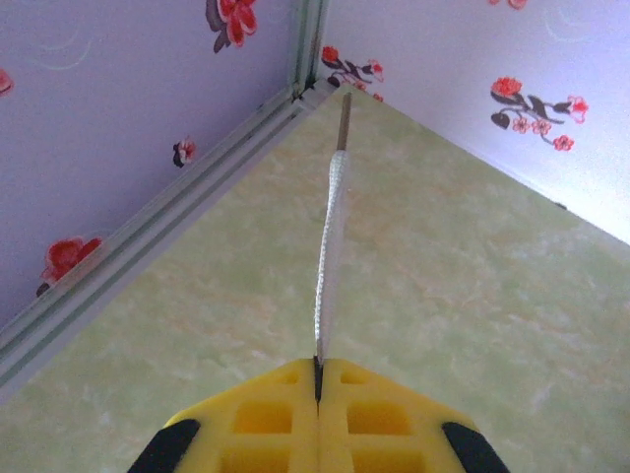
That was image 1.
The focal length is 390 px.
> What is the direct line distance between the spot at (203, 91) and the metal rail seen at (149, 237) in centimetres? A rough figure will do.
18 cm
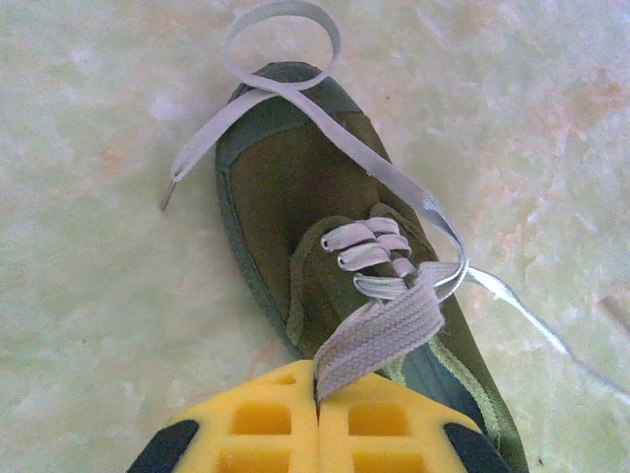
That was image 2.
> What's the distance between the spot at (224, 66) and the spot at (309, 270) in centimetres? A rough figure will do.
14 cm
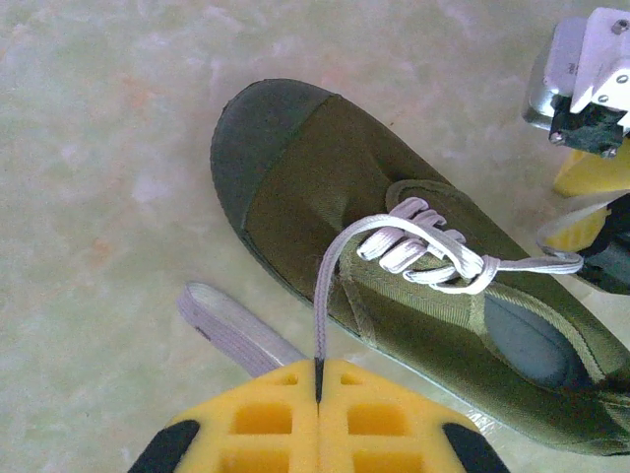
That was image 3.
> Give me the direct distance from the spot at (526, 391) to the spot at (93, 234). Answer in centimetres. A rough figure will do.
24 cm
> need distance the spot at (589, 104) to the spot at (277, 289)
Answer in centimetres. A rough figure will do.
17 cm
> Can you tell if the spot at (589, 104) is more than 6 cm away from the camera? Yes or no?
yes
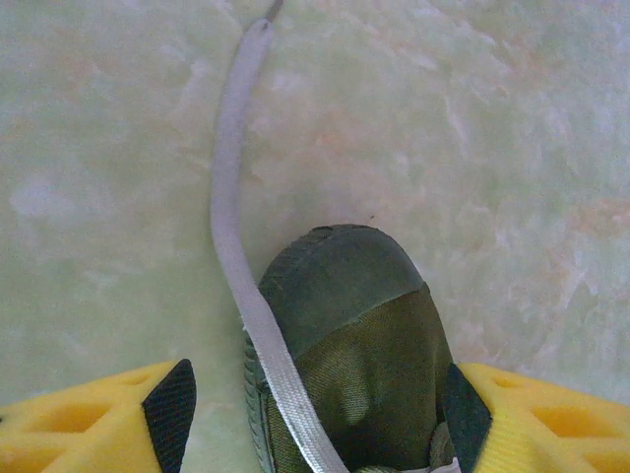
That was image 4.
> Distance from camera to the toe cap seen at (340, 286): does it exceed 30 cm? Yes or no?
no
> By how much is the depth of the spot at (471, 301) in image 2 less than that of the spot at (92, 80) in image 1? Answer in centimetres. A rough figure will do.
6 cm
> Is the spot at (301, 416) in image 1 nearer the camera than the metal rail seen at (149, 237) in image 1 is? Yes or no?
yes
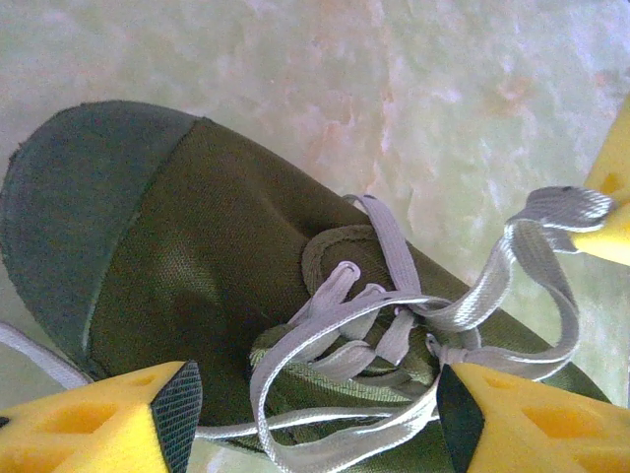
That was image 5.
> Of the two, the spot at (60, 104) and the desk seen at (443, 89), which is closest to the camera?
the spot at (60, 104)
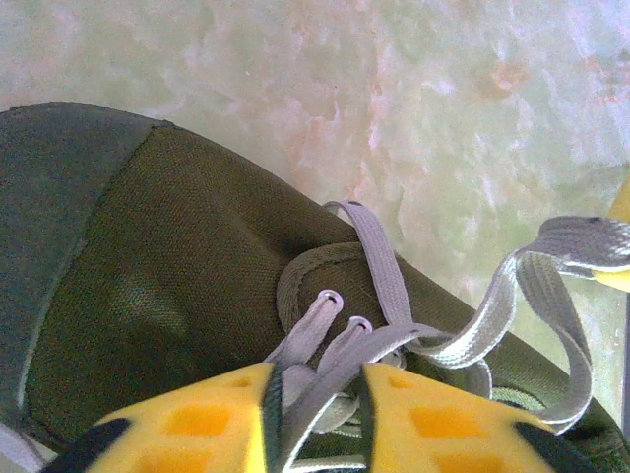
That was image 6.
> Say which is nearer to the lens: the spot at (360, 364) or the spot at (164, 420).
the spot at (164, 420)
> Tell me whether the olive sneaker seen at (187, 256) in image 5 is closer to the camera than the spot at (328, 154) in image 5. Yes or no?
yes
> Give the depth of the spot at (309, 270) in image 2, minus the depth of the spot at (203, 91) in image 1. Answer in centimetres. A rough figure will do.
-27 cm
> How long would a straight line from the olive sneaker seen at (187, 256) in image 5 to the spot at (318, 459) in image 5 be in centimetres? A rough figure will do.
7 cm
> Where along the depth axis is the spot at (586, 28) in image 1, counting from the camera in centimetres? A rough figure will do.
37 cm
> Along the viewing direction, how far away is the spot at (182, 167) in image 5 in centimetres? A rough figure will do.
13 cm
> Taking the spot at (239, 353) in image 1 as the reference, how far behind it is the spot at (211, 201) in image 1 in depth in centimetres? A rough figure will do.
8 cm
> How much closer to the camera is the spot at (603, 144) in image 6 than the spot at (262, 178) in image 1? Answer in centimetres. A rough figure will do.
14 cm
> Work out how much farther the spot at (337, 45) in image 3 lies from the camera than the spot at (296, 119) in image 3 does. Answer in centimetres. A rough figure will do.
5 cm
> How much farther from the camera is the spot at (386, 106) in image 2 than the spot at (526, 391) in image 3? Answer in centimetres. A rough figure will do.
9 cm
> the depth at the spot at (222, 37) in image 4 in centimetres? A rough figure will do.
18 cm
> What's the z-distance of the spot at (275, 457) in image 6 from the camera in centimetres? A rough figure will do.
8 cm
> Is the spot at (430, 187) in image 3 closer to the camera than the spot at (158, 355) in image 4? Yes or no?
no
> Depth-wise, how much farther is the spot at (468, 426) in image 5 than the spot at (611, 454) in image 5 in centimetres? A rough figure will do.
2 cm
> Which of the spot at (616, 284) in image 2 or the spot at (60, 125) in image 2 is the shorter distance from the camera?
the spot at (60, 125) in image 2
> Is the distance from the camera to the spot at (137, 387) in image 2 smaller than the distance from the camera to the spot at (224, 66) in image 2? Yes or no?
yes
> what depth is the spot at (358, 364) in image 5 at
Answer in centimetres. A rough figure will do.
11 cm
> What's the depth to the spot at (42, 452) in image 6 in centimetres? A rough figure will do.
10 cm
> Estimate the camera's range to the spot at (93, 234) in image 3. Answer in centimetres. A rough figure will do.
21 cm
